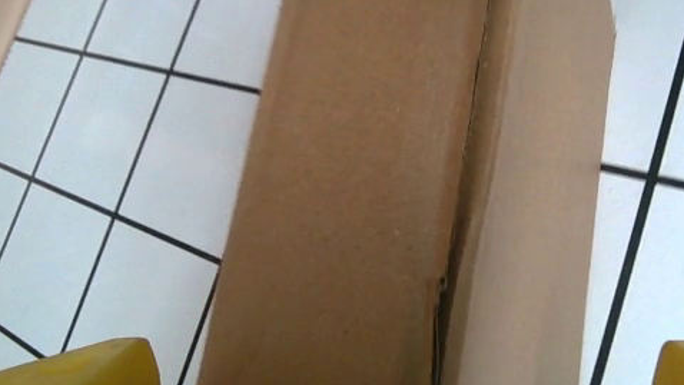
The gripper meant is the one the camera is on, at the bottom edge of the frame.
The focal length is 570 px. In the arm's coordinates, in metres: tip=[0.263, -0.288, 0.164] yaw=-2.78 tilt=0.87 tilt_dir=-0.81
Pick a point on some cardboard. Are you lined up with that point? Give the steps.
Cardboard: at (368, 202)
Where the gripper would land if it went straight down: (405, 368)
Error right in the image ≈ -0.002 m
Error up in the image ≈ 0.026 m
Image right, in the arm's axes = (cos(yaw), sin(yaw)) = (cos(-2.78), sin(-2.78)) = (-0.935, -0.354)
Image up, in the arm's axes = (-sin(yaw), cos(yaw)) = (0.354, -0.935)
Move = error right · image right + error up · image up = -0.002 · (-0.935, -0.354) + 0.026 · (0.354, -0.935) = (0.011, -0.024) m
Target = tip + move = (0.263, -0.288) + (0.011, -0.024) = (0.274, -0.312) m
Distance to move = √(0.011² + (-0.024)²) = 0.026 m
Lined up (within 0.02 m)? 0.026 ≥ 0.02, so no
